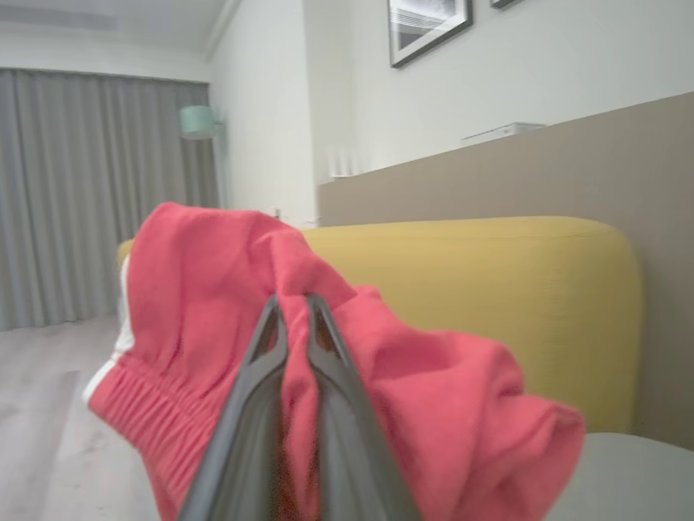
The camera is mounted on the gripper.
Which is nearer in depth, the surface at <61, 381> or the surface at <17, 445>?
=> the surface at <17, 445>
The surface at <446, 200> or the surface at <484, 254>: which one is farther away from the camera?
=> the surface at <446, 200>
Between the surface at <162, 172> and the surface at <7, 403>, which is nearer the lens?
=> the surface at <7, 403>
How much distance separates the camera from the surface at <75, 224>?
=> about 9.3 ft
